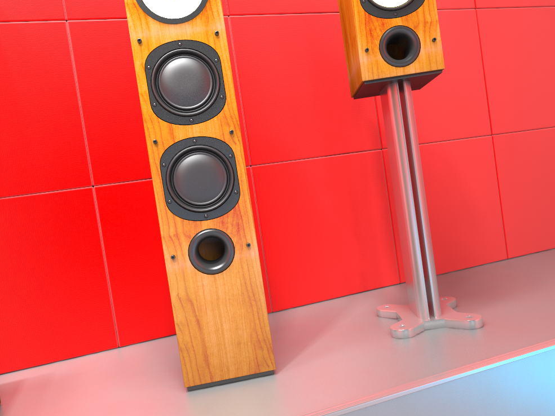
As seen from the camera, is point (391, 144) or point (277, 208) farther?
point (277, 208)

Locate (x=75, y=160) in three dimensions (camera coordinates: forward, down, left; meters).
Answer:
(1.50, -0.14, 0.60)

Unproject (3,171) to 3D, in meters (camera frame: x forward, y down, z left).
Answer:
(1.44, -0.10, 0.79)

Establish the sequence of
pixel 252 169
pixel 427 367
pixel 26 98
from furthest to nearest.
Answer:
pixel 252 169 → pixel 26 98 → pixel 427 367

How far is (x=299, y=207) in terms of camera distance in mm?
1722

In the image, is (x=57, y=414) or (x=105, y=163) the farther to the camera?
(x=105, y=163)

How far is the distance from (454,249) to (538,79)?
2.65 ft

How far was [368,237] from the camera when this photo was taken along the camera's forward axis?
1804 mm

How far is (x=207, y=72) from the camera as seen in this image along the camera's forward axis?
3.56 ft

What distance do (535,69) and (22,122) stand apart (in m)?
1.93

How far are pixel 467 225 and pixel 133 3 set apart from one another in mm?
1452

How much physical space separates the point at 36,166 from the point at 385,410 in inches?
45.9

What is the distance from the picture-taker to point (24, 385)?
1.30 m

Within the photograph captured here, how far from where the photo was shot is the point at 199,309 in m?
1.09

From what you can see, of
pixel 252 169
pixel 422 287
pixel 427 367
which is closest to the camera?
pixel 427 367

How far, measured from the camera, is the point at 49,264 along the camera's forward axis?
147cm

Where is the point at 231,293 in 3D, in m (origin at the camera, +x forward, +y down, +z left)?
(1.10, 0.19, 0.10)

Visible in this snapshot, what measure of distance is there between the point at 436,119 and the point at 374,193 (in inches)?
15.2

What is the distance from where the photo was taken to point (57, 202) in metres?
1.48

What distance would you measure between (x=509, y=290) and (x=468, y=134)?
0.68 meters

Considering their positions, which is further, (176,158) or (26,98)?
(26,98)

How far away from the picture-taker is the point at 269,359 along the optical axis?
3.66ft

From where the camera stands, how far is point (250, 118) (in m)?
1.67
